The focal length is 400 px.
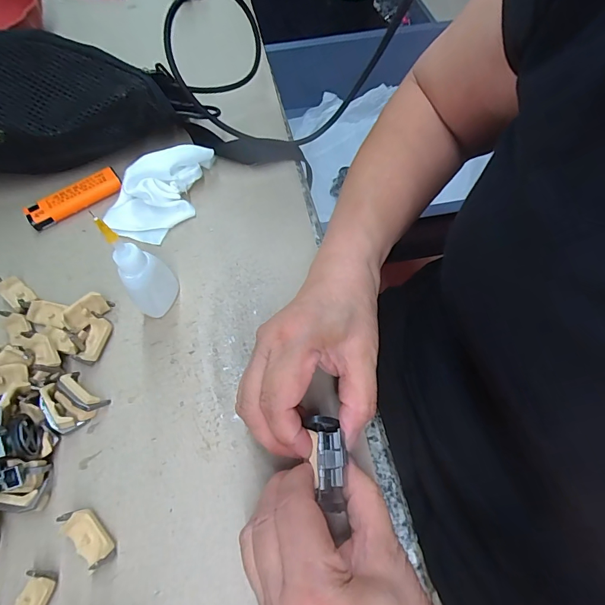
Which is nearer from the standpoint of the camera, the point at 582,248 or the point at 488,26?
the point at 582,248

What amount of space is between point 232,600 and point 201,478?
0.214 feet

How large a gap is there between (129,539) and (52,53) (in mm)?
363

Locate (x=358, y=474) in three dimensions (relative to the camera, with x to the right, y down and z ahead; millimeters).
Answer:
(30, 91, 210)

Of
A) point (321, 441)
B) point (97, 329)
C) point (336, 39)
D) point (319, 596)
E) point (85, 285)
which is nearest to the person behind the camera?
point (319, 596)

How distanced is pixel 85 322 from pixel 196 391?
0.099 m

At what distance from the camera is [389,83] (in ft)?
2.489

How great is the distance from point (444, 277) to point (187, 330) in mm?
181

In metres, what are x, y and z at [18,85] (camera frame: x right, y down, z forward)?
(-0.224, -0.171, 0.313)

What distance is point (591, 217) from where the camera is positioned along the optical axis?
0.152 metres

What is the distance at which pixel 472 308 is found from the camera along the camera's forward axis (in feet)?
0.751

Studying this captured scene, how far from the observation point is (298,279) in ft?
0.995

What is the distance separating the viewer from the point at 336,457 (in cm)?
21.6

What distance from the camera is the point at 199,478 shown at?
0.243 meters

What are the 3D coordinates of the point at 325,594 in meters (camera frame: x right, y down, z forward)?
(0.009, 0.114, 0.155)

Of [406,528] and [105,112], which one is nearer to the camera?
[406,528]

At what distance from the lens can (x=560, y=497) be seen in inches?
7.34

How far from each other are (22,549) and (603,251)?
1.083 feet

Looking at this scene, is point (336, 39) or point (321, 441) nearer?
point (321, 441)

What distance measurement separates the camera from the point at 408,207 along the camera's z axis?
0.289 meters

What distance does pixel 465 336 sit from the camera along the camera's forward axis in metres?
0.249

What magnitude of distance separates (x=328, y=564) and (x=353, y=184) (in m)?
0.236

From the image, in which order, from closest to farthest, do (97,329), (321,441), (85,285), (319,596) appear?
(319,596), (321,441), (97,329), (85,285)
